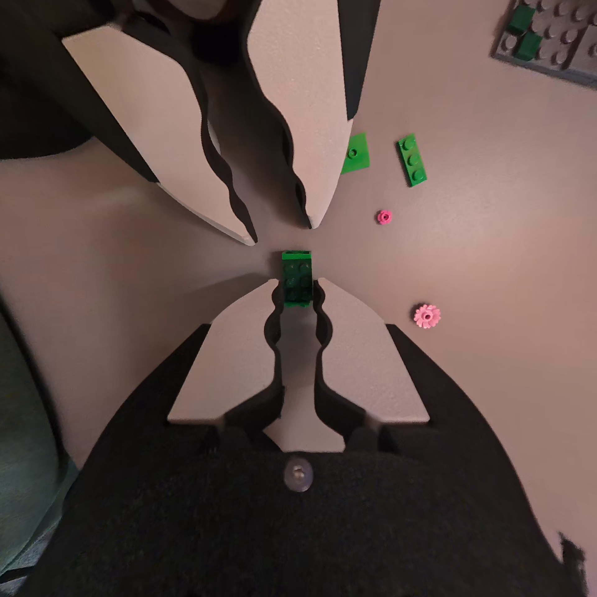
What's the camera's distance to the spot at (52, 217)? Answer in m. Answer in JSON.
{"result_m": 0.152}

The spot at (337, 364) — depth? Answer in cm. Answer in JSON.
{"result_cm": 7.8}

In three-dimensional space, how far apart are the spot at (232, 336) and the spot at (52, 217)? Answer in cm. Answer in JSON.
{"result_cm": 15.4}

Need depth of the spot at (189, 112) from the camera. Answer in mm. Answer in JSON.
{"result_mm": 79}

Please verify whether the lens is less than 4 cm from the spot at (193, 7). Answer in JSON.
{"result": false}

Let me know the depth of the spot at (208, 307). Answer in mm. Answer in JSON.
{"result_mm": 163}

